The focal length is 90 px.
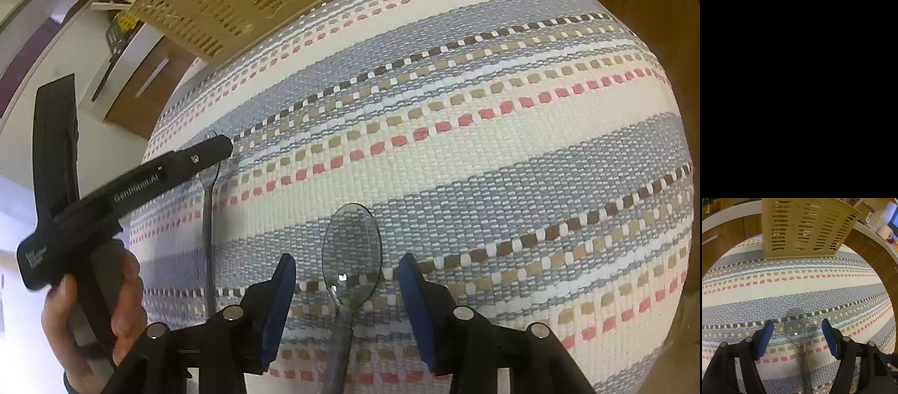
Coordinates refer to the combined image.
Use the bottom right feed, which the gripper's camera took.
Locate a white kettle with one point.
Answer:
(886, 231)

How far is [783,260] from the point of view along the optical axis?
0.585 ft

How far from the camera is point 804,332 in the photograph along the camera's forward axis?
12.8 centimetres

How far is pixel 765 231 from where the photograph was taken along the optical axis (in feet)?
0.379

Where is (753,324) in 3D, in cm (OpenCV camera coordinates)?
(-6.6, 4.1, 11.7)

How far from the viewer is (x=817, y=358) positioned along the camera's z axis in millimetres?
113

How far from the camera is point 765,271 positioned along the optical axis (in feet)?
0.523

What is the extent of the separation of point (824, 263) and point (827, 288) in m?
0.066

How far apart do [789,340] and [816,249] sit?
0.182 m

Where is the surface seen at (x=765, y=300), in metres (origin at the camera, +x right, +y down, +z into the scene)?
(-0.054, 0.007, 0.136)

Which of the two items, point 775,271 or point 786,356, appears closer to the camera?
point 786,356

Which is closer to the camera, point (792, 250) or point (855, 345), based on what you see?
point (855, 345)

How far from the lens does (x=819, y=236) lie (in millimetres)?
148

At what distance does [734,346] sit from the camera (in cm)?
6.1

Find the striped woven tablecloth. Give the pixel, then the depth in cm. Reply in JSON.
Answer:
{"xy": [783, 291], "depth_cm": 14.9}

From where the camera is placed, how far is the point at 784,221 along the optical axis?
0.106 meters

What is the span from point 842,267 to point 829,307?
0.391 ft

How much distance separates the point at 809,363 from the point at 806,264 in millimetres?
179

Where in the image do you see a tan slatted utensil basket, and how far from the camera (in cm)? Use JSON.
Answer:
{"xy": [803, 226], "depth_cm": 12.2}

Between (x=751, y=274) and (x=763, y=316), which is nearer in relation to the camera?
(x=763, y=316)
